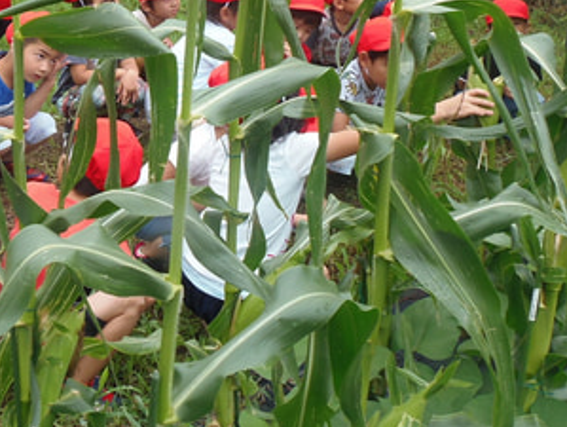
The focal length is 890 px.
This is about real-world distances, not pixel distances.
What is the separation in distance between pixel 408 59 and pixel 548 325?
0.60m

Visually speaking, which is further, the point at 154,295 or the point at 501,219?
the point at 501,219

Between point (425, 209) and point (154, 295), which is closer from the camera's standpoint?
point (154, 295)

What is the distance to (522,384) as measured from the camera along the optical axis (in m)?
1.72

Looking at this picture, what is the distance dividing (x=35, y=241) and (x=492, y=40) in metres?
0.71

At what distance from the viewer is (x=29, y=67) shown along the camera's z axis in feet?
10.1

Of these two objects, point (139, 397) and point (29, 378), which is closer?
point (29, 378)

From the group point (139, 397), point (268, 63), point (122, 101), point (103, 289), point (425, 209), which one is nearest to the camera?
point (103, 289)

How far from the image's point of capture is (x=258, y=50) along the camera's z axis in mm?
1556

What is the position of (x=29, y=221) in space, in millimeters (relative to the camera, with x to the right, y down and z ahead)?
(-385, 12, 1314)

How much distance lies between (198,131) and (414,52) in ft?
4.32

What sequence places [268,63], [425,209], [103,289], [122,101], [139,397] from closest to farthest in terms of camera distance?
[103,289] < [425,209] < [268,63] < [139,397] < [122,101]

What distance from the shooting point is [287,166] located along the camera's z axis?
263 centimetres

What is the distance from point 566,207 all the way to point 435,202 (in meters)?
0.19

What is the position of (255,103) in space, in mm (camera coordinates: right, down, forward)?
(-38, -143, 1144)

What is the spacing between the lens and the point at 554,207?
63.9 inches

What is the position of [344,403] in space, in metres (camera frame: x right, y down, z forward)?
(0.08, 0.26, 1.25)

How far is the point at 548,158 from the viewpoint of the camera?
4.19 ft

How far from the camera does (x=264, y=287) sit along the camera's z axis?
1.19 meters

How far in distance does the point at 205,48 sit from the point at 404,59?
0.41 m

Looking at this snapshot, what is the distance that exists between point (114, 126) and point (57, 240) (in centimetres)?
32

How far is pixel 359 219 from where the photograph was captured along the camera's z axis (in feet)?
5.33

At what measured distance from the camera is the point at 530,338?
1.76 meters
